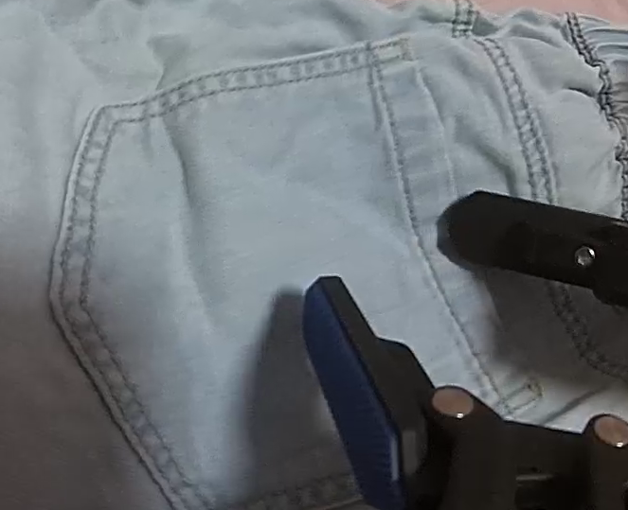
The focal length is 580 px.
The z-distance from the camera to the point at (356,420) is 9 centimetres.
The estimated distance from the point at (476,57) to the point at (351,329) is 10 centimetres.
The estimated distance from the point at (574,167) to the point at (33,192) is 16 centimetres.
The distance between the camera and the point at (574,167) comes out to 17 centimetres.
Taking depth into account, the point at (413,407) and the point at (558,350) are 10 centimetres apart.
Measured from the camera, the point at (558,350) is 17 centimetres away.
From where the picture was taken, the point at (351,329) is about 11 centimetres away.
